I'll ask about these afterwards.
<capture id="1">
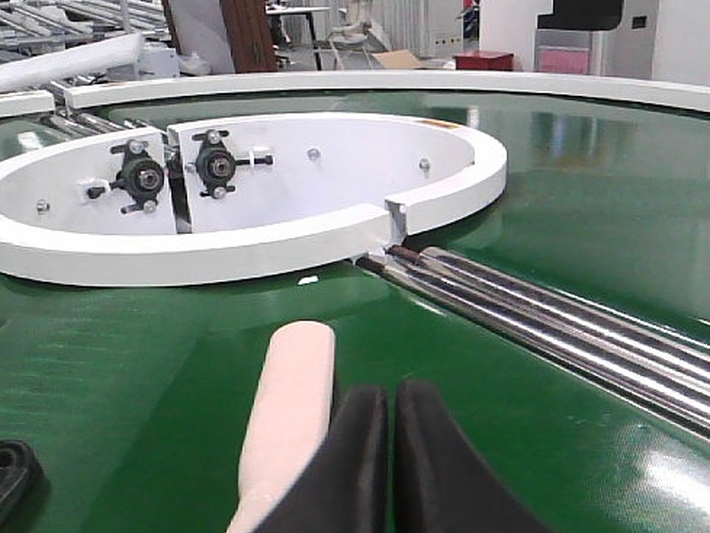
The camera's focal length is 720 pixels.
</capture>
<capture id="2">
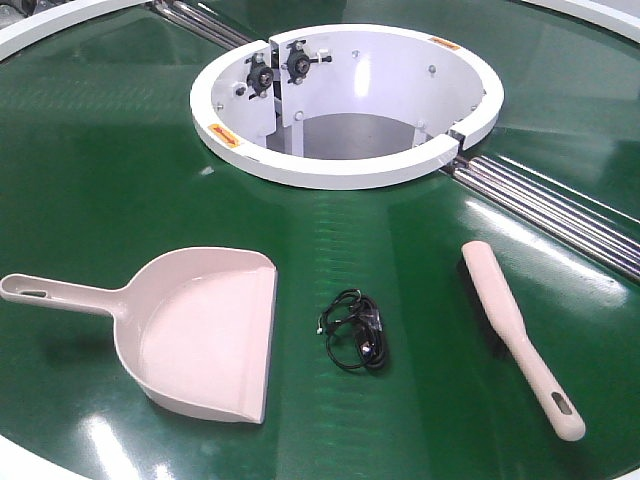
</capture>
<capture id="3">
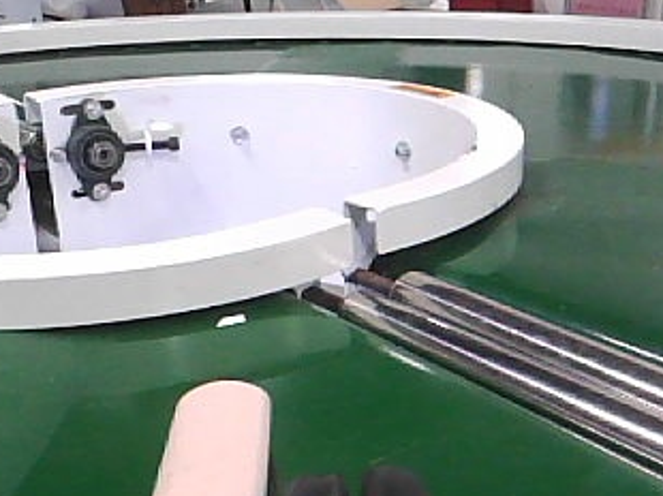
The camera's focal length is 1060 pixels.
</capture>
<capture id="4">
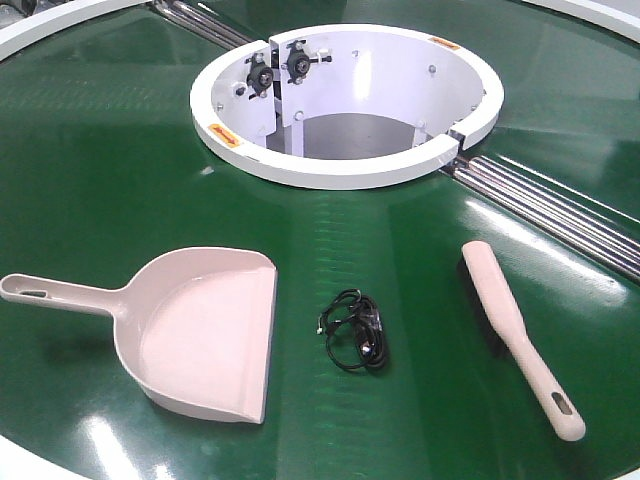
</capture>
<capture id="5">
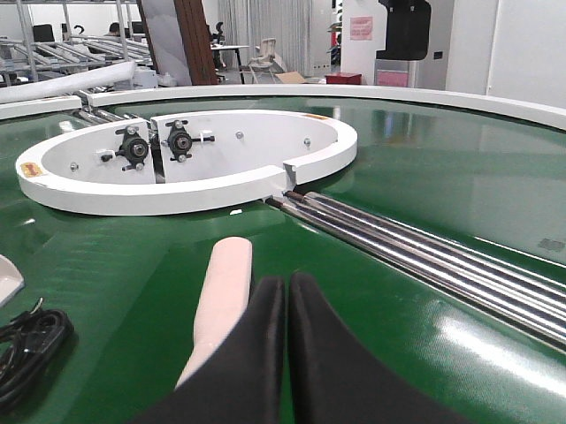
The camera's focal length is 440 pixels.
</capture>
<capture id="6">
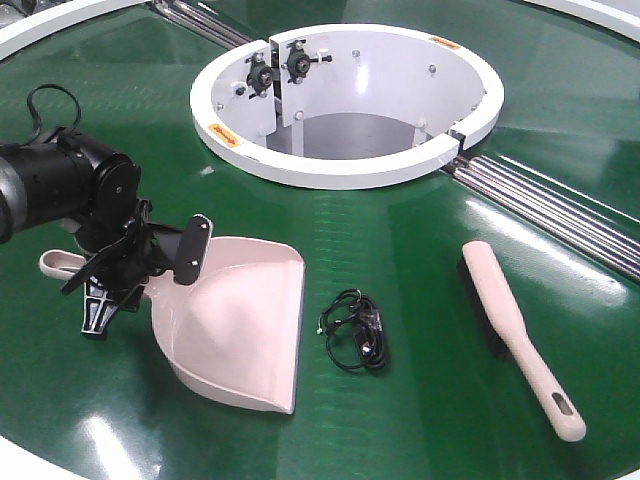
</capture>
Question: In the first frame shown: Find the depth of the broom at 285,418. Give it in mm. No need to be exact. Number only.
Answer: 337

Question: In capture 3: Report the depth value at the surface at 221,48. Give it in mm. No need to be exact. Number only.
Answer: 1652

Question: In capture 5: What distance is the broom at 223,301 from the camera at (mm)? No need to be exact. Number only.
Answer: 328

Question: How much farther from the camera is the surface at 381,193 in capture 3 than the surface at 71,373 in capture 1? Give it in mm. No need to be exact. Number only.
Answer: 218

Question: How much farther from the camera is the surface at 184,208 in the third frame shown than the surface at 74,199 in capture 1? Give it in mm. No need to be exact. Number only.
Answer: 188

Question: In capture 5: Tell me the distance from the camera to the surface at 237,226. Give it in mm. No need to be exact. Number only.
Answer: 581

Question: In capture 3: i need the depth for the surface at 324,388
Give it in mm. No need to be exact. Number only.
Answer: 543

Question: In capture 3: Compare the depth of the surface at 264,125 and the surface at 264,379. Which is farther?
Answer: surface at 264,125

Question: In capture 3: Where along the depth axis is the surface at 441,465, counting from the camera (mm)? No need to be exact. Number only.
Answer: 468

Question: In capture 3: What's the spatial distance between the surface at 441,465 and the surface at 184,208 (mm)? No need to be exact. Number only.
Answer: 740

